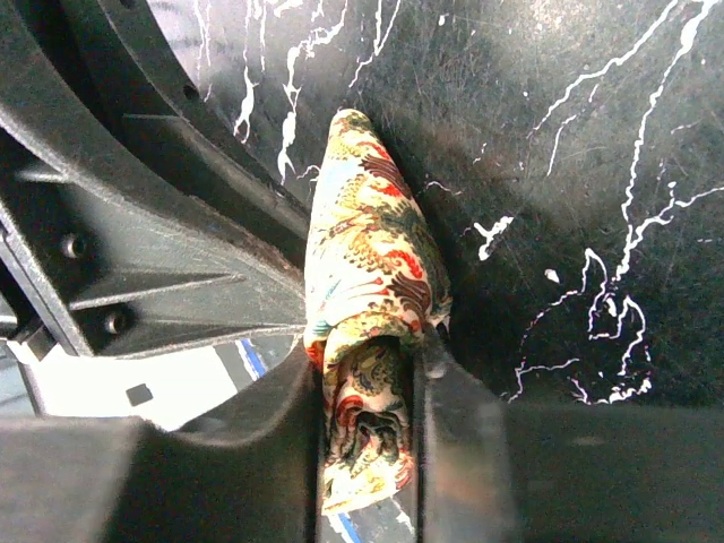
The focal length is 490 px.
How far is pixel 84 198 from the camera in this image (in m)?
0.14

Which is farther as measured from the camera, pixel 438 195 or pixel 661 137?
pixel 438 195

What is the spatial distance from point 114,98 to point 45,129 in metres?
0.04

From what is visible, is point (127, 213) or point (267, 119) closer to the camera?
point (127, 213)

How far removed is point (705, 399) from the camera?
0.302ft

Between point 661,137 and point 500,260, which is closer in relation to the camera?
point 661,137

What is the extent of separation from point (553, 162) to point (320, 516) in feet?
0.31

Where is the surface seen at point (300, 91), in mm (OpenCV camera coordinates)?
(-22, -65, 178)

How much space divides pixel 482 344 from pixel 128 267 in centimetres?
10.7

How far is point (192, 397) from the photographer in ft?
1.57

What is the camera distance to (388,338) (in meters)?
0.11

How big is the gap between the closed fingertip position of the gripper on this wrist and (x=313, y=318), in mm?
46

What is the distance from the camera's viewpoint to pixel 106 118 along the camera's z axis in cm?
15.6

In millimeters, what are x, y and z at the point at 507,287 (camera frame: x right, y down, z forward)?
(38, 4, 126)

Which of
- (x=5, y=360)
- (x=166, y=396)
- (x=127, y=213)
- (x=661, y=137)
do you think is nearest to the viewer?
(x=661, y=137)

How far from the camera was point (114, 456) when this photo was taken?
0.04 metres

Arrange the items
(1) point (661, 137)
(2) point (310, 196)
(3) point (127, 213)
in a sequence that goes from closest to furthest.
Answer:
(1) point (661, 137) → (3) point (127, 213) → (2) point (310, 196)

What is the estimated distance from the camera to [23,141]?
0.11m

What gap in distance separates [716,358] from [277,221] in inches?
5.07

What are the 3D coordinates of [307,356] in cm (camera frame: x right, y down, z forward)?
(-1.2, 1.9, 11.2)

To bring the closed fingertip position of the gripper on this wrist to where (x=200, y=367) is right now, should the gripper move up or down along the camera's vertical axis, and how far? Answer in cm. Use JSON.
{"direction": "down", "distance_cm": 6.0}

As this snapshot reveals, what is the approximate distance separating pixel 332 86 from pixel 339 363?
10.0 centimetres

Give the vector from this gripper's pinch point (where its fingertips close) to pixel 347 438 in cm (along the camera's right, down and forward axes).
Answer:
(-0.7, 1.6, -4.5)

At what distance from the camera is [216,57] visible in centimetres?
22.5

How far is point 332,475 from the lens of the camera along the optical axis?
0.354 feet

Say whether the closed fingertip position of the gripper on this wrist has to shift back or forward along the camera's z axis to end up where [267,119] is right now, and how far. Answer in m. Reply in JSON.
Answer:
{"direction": "forward", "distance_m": 0.054}

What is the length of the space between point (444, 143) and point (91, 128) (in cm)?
8.8
